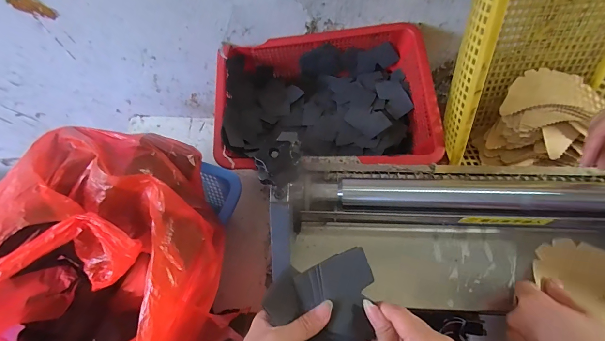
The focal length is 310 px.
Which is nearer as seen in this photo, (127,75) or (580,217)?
(580,217)

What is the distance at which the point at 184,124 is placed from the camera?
726mm

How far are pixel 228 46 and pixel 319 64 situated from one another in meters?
0.194

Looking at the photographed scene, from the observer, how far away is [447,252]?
0.382 metres

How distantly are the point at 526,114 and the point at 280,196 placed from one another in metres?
0.513

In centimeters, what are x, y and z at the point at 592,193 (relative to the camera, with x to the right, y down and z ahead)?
(33.9, 2.6, 36.2)

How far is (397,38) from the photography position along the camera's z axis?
0.632 metres

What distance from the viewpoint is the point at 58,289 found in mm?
429

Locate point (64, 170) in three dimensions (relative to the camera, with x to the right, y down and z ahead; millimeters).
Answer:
(-310, 0, 402)

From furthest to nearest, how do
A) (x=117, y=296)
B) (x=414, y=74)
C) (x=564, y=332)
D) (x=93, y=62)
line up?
(x=93, y=62) → (x=414, y=74) → (x=117, y=296) → (x=564, y=332)

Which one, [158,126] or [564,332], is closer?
[564,332]

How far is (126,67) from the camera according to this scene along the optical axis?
68.6cm

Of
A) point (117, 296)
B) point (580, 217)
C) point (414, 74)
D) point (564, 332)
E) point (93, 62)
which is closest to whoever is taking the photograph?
point (564, 332)

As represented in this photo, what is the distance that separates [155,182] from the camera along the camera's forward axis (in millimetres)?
361

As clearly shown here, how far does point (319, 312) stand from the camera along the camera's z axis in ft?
0.987

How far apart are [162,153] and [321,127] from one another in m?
0.295

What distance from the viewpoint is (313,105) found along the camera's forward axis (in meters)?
0.649

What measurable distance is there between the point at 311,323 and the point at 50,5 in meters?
0.678

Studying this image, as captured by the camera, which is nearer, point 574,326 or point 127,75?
point 574,326

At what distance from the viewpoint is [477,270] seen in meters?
0.371

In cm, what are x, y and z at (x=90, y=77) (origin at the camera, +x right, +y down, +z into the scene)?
(-48.8, -21.5, 71.4)

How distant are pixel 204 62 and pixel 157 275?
19.96 inches

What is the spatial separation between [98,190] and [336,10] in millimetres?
497
